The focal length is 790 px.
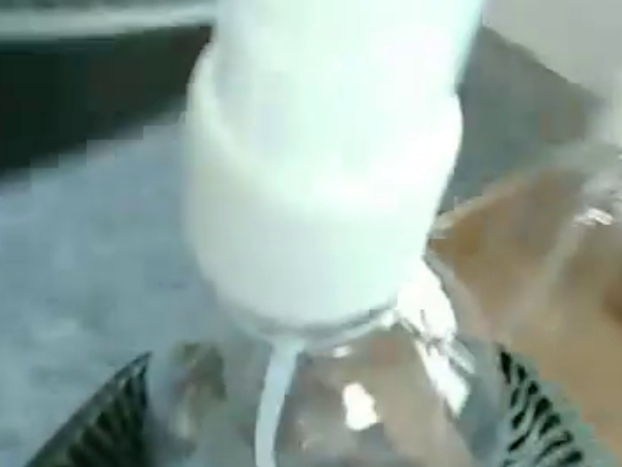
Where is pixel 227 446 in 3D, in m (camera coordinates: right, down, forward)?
(-0.009, 0.024, 0.093)

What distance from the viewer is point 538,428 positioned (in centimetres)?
9.3

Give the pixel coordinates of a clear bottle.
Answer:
(333, 411)

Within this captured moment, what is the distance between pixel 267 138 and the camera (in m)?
0.069

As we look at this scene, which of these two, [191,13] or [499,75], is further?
[499,75]

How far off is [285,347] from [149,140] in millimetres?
258

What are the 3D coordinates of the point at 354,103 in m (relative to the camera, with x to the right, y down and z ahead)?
(0.004, -0.011, 0.065)

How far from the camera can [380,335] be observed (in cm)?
8.9

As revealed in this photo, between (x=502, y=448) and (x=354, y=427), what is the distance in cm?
1.8

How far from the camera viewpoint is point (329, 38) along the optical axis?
2.43 inches

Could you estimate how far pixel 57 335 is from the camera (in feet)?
0.849

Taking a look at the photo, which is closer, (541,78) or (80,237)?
(80,237)

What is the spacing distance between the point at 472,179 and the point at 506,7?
16.0 centimetres

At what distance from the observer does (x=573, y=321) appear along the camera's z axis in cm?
31.4

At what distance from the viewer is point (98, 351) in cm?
25.8

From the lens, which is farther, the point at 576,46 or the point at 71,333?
the point at 576,46

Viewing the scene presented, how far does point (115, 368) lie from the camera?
25.5 cm
